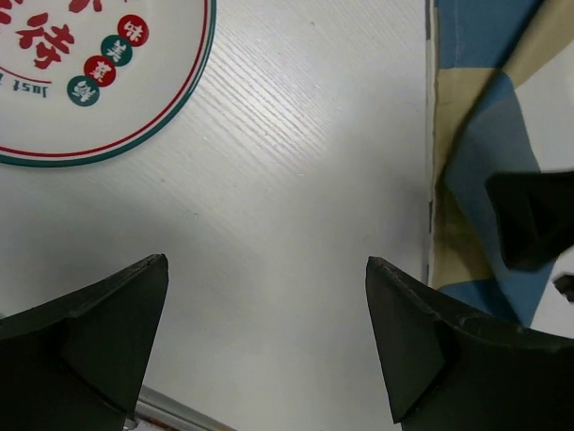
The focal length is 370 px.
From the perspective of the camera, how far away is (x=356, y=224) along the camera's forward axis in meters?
0.314

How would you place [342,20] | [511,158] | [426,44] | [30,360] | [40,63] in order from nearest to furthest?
[30,360], [40,63], [342,20], [426,44], [511,158]

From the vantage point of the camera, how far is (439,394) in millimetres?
79

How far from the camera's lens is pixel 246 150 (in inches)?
10.70

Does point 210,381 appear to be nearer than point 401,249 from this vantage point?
Yes

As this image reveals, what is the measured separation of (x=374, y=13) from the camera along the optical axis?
0.281m

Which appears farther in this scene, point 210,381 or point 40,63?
point 210,381

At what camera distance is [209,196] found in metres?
0.270

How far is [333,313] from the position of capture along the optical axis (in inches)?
12.80

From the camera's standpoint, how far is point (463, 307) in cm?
9.2

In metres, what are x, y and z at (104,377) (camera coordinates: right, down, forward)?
(-0.049, 0.043, 0.096)

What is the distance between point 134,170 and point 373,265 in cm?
18.3

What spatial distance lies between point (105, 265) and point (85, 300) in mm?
180

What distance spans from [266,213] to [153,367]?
0.150 metres

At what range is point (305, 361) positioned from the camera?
1.072ft

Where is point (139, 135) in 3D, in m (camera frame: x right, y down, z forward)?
(-0.098, -0.053, 0.243)

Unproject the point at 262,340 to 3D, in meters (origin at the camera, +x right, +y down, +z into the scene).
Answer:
(-0.021, 0.105, 0.308)

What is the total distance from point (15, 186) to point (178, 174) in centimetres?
10.2

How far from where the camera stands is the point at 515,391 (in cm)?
5.5

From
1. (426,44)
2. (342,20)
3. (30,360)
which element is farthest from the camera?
(426,44)

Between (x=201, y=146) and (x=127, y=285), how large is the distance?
16.7 cm

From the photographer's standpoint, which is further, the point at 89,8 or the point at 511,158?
the point at 511,158

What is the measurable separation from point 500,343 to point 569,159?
407mm
